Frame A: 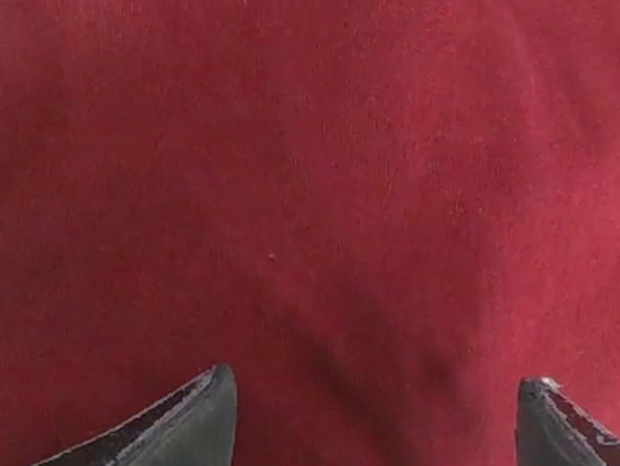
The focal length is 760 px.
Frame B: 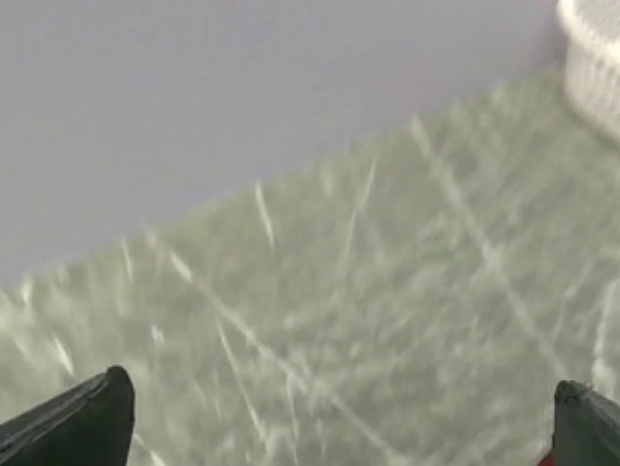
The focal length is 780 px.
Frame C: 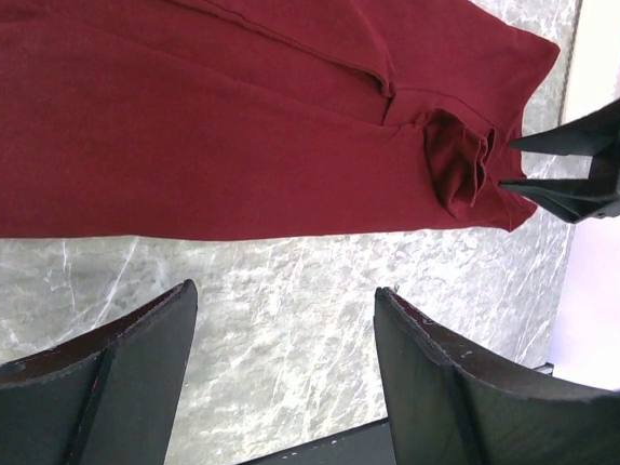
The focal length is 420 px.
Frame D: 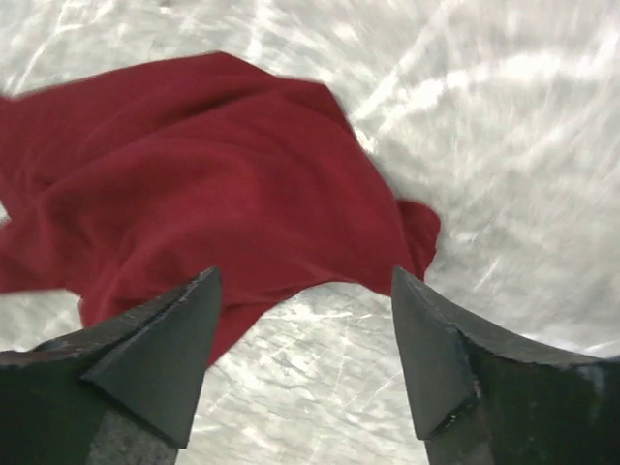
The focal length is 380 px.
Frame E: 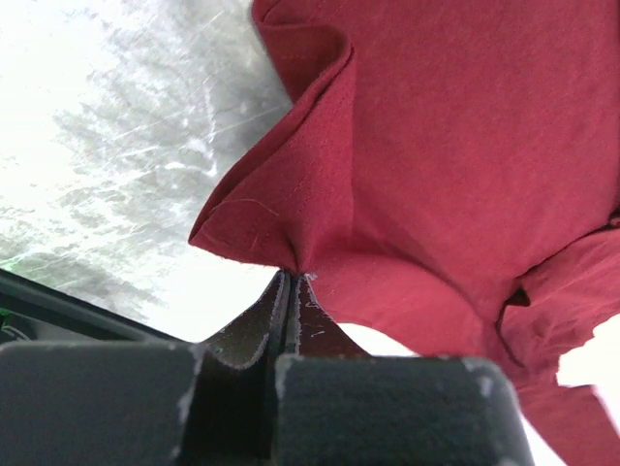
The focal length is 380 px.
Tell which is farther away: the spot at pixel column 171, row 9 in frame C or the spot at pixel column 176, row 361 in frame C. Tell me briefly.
The more distant is the spot at pixel column 171, row 9 in frame C.
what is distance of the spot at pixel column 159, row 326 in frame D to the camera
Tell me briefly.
It's about 0.09 meters away.
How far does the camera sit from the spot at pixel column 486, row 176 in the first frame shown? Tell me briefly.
I'd say 0.21 meters.
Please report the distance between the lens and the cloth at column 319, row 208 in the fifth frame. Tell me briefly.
Close to 0.17 meters.
